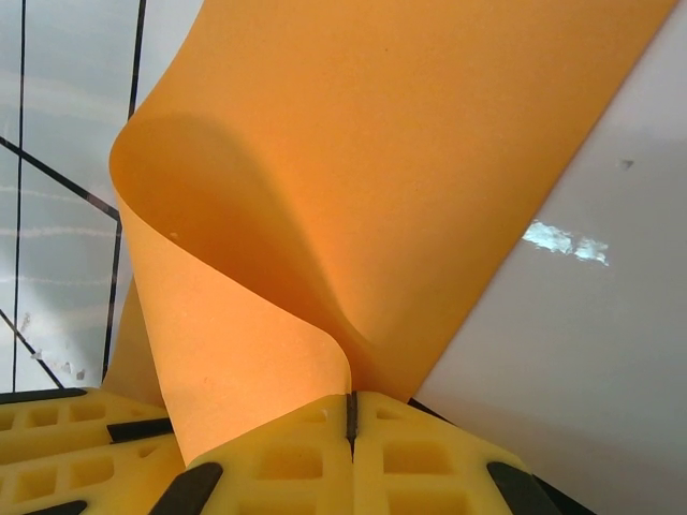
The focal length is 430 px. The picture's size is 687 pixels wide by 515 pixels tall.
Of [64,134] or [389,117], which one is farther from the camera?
[64,134]

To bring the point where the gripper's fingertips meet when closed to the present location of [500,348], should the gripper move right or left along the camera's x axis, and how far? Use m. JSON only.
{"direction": "right", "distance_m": 0.027}

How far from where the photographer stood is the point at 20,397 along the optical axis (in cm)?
13.5

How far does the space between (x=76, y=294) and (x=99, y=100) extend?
3.30 inches

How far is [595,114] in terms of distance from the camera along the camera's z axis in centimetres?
6.6

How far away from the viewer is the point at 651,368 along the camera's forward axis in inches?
2.57

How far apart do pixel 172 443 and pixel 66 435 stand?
0.099 ft

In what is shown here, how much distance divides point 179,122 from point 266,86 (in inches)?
1.32

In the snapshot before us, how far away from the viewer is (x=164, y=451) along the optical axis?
0.408 ft

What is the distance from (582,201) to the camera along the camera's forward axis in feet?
0.23

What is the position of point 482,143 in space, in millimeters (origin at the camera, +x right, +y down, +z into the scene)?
(25, -21, 76)

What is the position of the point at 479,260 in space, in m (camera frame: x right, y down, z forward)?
(0.025, 0.000, 0.079)

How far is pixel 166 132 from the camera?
12.3cm

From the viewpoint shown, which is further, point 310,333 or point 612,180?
point 310,333

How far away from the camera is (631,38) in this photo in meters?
0.06

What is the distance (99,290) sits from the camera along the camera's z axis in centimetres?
17.2

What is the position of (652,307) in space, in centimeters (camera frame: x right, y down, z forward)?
(4.7, 0.7, 6.4)

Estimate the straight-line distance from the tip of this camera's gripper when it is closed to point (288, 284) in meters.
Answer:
0.03

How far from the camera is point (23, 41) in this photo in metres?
0.19

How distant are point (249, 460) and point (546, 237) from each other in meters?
0.06

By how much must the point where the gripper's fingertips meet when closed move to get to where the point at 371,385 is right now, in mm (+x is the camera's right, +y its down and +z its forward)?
(4, -7, 1)

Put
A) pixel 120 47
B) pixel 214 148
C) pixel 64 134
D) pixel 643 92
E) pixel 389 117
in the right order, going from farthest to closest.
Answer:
1. pixel 64 134
2. pixel 120 47
3. pixel 214 148
4. pixel 389 117
5. pixel 643 92

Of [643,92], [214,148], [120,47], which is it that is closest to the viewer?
[643,92]

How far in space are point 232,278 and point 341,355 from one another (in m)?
0.04

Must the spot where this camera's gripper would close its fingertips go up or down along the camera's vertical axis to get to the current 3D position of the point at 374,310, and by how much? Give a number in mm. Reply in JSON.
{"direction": "up", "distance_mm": 24}

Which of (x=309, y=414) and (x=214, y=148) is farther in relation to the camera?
(x=214, y=148)
